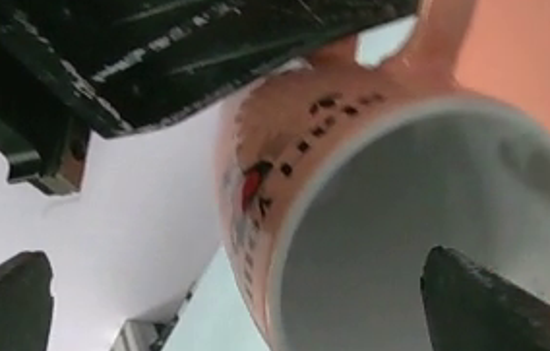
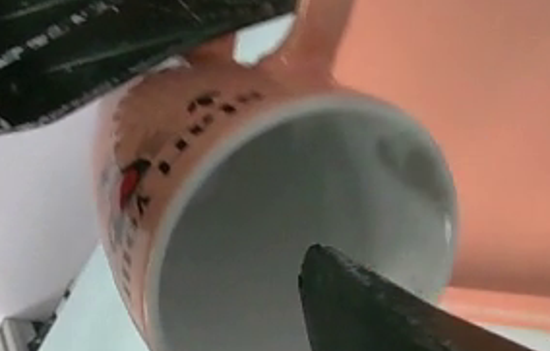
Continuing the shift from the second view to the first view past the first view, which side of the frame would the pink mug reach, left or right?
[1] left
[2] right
[2] right
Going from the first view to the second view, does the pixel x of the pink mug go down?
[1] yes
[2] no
[1] yes
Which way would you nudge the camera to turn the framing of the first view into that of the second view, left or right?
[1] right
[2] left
[1] right
